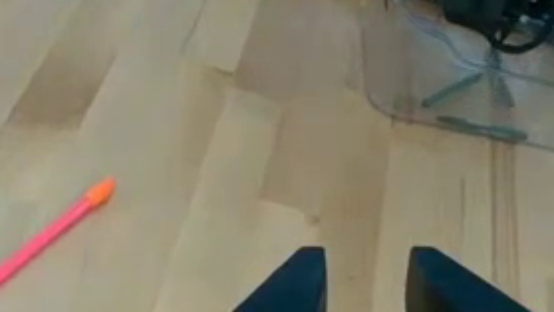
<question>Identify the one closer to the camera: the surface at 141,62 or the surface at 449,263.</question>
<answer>surface at 449,263</answer>
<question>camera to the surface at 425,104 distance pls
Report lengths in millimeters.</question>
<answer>553</answer>
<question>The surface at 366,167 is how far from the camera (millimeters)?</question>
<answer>523</answer>
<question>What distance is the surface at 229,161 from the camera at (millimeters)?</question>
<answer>494</answer>
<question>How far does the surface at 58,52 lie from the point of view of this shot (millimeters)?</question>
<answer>516</answer>
